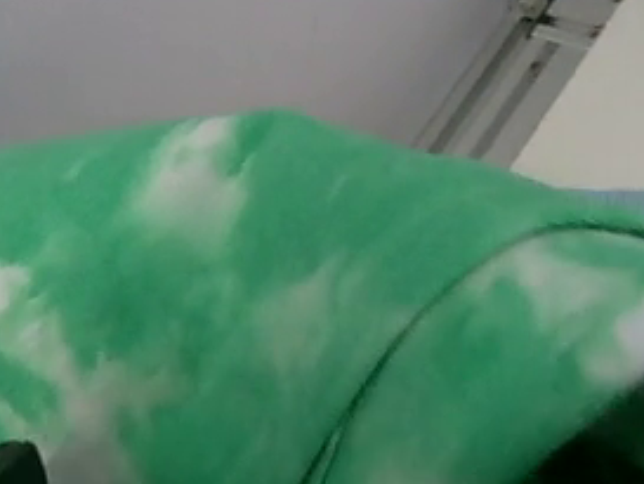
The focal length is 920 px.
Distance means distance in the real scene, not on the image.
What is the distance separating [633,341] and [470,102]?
18.71 inches

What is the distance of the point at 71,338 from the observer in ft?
0.512

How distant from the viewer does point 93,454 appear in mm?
150

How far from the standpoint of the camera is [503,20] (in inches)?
23.53

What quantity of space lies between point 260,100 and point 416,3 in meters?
0.129

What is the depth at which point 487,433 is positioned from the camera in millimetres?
110

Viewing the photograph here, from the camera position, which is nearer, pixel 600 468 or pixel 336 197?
pixel 600 468

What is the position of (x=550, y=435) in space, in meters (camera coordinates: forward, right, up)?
(0.106, 0.026, -0.022)

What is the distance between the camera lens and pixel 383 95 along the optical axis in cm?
53.3

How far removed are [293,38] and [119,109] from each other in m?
0.109

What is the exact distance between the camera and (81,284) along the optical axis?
16.0 centimetres

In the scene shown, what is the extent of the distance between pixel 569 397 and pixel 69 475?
88mm

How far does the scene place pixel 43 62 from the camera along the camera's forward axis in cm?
33.7

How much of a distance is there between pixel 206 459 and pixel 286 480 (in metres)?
0.016

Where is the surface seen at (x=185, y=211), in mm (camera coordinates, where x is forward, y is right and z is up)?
(158, -23, 5)

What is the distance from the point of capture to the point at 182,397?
149 millimetres

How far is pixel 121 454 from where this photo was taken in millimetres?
150

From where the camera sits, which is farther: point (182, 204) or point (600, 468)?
point (182, 204)

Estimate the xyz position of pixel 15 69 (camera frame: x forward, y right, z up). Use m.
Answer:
(0.328, -0.108, 0.060)
